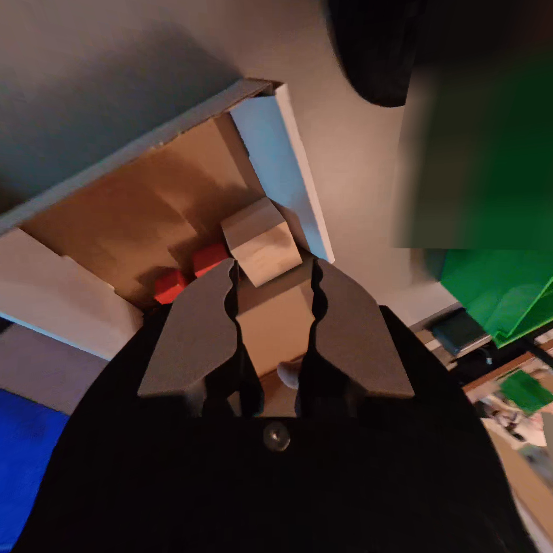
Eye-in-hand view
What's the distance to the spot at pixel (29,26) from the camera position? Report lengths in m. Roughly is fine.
It's about 0.09 m away.
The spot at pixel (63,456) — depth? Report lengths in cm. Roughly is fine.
Close to 5 cm.
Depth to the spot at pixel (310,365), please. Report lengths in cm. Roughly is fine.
Estimated at 8 cm.
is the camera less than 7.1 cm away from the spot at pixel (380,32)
No.
